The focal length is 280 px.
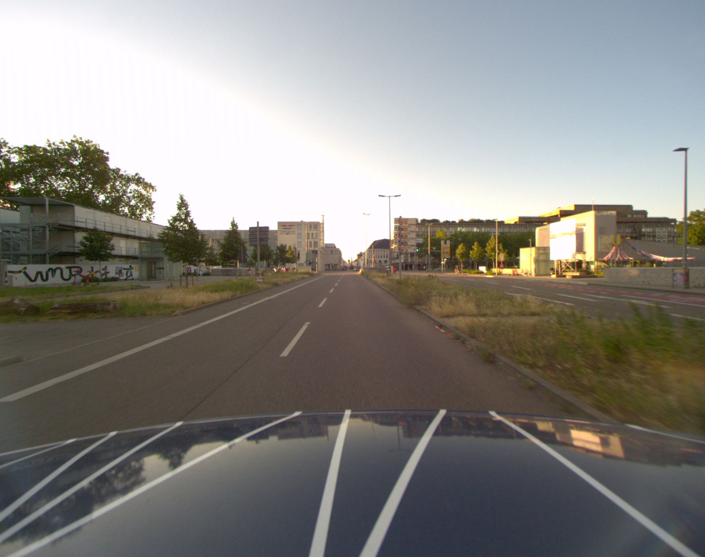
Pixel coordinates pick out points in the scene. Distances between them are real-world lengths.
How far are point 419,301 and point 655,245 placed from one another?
82.3 metres

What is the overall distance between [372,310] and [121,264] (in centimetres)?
3960

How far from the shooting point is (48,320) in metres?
9.22

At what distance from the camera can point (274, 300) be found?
14612 mm

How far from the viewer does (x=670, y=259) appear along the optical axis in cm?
5274

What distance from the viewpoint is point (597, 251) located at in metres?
61.4

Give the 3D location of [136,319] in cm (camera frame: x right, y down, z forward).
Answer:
(-736, 139, 947)

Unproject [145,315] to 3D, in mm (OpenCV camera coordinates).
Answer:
(-7260, 1290, 9721)

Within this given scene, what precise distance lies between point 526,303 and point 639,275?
23.9m

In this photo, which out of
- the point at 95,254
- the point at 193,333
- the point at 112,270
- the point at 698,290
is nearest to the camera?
the point at 193,333

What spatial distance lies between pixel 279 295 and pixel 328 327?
994 centimetres

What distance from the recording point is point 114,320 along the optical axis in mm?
9264

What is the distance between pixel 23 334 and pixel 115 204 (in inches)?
1955

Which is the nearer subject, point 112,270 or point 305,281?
point 305,281

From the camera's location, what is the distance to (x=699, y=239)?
72.9m

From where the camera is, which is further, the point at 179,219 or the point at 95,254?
the point at 95,254

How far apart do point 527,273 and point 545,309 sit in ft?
127

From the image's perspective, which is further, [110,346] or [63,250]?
[63,250]

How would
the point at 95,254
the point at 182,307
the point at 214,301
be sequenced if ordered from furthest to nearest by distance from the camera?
the point at 95,254 → the point at 214,301 → the point at 182,307

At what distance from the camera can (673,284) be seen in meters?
21.2

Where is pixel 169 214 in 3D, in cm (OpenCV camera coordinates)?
(-1210, -422, 1815)

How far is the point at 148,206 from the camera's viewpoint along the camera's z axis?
52568mm

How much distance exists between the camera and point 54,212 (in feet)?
101
